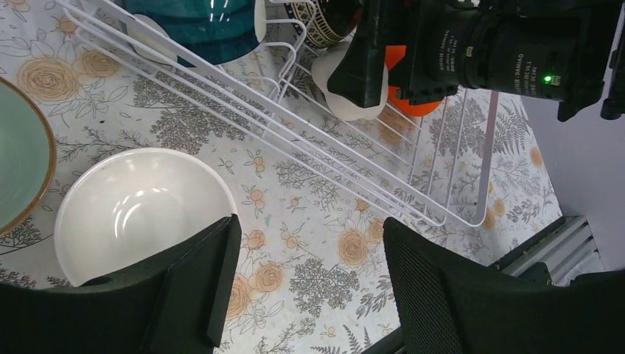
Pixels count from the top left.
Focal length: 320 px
Q1. do i go right to grab the white bowl at (133, 210)?
[A] Yes
[B] No
A1. [B] No

Q2. Is the separation between the pale green bowl at (18, 158) and the tool tip below 10 cm?
[A] Yes
[B] No
A2. [B] No

Q3. Along the gripper's pointing direction, how far is the fingertip plane from the white bowl at (133, 210)?
[A] 7.1 cm
[B] 12.7 cm
A3. [A] 7.1 cm

